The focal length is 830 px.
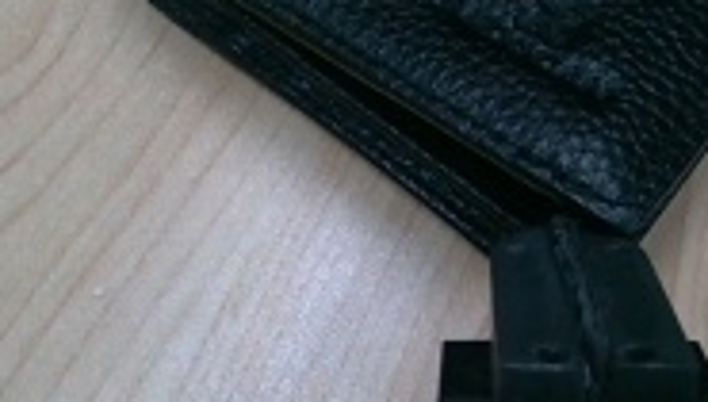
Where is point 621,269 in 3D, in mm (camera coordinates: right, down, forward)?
(29, 7, 85)

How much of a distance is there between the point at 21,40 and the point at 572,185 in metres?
0.093

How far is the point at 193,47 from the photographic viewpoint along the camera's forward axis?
14.1 cm

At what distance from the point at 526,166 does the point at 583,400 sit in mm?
33

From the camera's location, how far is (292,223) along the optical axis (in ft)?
0.420

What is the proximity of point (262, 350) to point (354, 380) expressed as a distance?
0.014 meters

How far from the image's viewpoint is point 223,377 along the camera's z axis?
119 mm

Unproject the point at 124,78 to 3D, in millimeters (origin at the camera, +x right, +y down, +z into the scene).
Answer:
(-35, -19, 138)

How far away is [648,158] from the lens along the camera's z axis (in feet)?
0.329

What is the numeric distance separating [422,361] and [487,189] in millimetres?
27

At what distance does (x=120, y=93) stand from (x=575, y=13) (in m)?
0.072

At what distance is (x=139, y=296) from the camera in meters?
0.124

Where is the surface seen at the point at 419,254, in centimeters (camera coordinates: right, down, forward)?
(1.0, 0.8, 12.6)

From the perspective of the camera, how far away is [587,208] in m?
0.093

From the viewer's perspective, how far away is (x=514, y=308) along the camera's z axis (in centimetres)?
8.2

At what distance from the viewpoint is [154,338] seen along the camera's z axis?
0.121 meters

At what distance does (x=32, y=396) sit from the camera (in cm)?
11.8
